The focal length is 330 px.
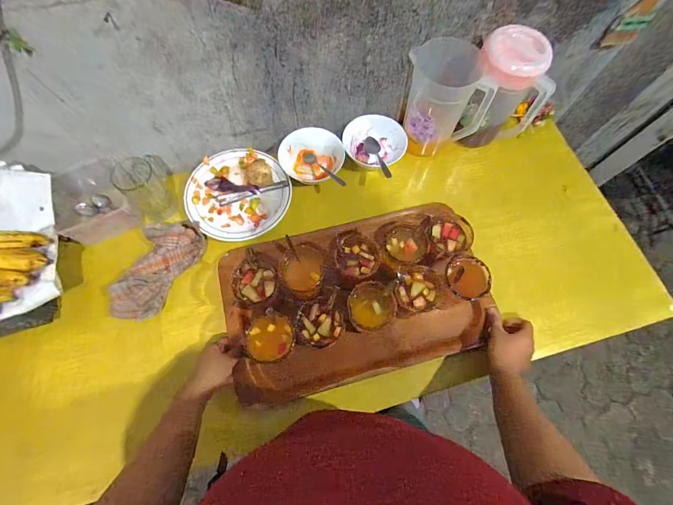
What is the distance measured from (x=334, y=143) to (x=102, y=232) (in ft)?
1.68

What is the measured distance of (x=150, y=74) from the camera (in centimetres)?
55.1

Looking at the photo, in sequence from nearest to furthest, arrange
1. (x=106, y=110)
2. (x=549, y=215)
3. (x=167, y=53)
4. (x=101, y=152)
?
(x=167, y=53)
(x=106, y=110)
(x=101, y=152)
(x=549, y=215)

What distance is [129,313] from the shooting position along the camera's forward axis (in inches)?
24.46

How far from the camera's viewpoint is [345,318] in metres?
0.55

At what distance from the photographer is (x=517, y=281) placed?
0.72 metres

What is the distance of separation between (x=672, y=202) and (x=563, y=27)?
122.4 cm

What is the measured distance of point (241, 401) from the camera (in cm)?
56.5

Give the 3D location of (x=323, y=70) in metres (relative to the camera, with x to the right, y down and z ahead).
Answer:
(-0.026, -0.346, 0.636)

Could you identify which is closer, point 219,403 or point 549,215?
point 219,403

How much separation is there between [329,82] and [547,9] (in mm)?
455

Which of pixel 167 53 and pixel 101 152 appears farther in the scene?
pixel 101 152

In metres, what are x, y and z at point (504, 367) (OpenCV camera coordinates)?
(0.268, 0.184, 0.533)

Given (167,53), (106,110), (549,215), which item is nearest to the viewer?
(167,53)

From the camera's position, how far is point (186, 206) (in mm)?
699

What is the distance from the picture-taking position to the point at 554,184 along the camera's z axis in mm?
778

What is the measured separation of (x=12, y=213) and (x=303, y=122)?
57.2 centimetres

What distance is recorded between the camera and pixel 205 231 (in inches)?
27.25

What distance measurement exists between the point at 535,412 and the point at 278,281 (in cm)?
41.8

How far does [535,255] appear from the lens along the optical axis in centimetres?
69.4

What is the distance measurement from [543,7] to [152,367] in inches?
39.87

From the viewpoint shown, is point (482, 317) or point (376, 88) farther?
point (376, 88)

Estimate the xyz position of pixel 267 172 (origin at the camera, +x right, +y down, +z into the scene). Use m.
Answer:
(-0.150, -0.173, 0.724)
